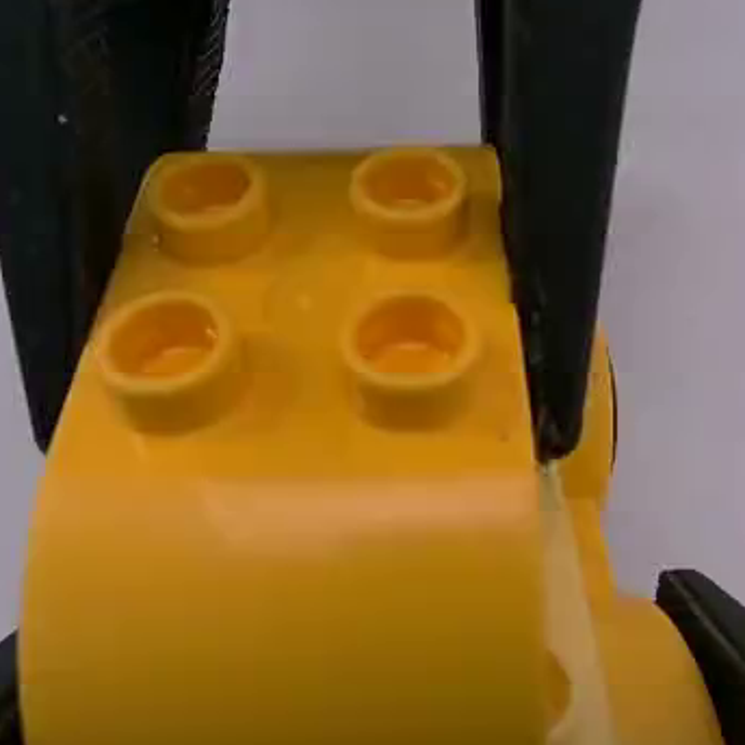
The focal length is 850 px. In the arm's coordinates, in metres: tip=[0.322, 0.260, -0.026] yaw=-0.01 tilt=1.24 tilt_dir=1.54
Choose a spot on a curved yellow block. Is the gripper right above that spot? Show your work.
Curved yellow block: pixel (286, 648)
Where the gripper would land: (400, 624)
Offset right in the image ≈ -0.010 m
Offset up in the image ≈ -0.019 m
Image right, in the arm's axes = (cos(yaw), sin(yaw)) = (cos(-0.01), sin(-0.01)) = (1.000, -0.010)
Image up, in the arm's axes = (-sin(yaw), cos(yaw)) = (0.010, 1.000)
Move = offset right * image right + offset up * image up = -0.010 * (1.000, -0.010) + (-0.019) * (0.010, 1.000) = (-0.010, -0.019) m
Target = tip + move = (0.322, 0.260) + (-0.010, -0.019) = (0.312, 0.241) m
Distance to move = sqrt((-0.010)^2 + (-0.019)^2) = 0.021 m
Lined up (within 0.02 m)? 0.021 >= 0.02, so no
